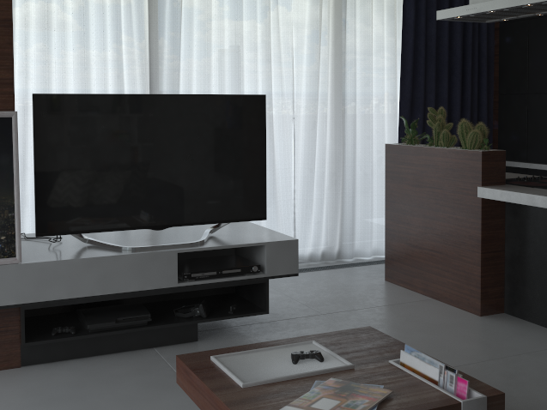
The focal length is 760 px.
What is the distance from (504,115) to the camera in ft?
20.7

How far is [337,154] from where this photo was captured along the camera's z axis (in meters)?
5.89

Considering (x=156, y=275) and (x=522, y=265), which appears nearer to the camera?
(x=156, y=275)

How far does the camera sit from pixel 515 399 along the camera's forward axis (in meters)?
3.19

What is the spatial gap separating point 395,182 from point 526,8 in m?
1.44

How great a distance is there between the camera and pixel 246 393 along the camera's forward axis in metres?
2.39

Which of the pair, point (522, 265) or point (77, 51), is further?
point (77, 51)

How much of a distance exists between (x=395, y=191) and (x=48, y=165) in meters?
2.39

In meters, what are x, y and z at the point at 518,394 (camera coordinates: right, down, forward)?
(1.04, 0.80, 3.25)

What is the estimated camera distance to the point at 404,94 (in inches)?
238

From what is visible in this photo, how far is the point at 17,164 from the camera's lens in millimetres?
3533

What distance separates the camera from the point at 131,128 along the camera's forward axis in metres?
3.91

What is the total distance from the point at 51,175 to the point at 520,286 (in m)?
2.64

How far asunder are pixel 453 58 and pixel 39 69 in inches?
130

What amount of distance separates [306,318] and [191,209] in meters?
0.96

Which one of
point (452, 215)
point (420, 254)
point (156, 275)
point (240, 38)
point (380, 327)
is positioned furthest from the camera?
point (240, 38)

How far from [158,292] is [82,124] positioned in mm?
917

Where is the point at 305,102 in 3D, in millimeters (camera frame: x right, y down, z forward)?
(245, -791, 5793)

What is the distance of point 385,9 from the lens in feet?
19.6

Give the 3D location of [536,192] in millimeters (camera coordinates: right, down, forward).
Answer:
(1400, -66, 3999)

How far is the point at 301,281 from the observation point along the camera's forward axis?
535cm

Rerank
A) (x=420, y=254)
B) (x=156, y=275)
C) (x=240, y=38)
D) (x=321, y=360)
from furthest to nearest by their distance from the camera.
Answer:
(x=240, y=38) > (x=420, y=254) > (x=156, y=275) > (x=321, y=360)

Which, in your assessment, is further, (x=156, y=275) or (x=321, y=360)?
(x=156, y=275)
